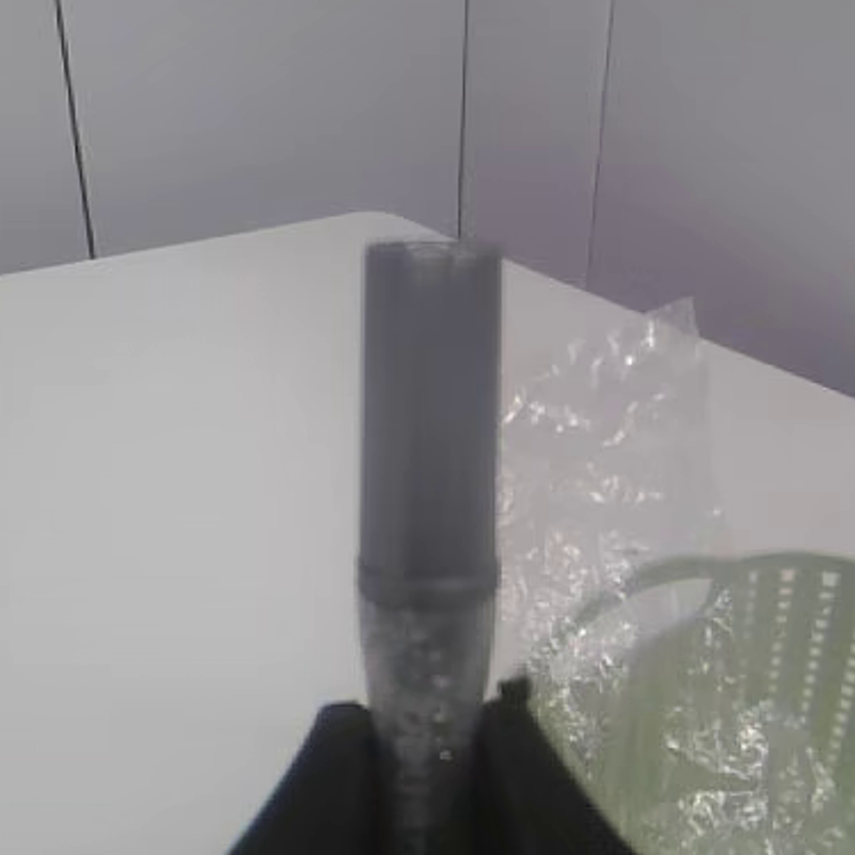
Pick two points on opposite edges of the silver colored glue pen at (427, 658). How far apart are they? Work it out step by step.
Physical size ≈ 1.2 cm
Edge pixels: (363, 658), (489, 659)
Size in pixels = √((489 − 363)² + (659 − 658)²) = 126 px
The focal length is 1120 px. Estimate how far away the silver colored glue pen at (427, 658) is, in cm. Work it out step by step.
Distance = focal length × physical size ÷ size in pixels = 1120 × 1.2 ÷ 126 = 10.7 cm
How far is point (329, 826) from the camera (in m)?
0.092
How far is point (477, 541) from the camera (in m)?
0.101
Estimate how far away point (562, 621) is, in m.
0.295
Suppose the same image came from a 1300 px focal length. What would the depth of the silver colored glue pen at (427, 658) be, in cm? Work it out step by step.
Distance = focal length × physical size ÷ size in pixels = 1300 × 1.2 ÷ 126 = 12.4 cm
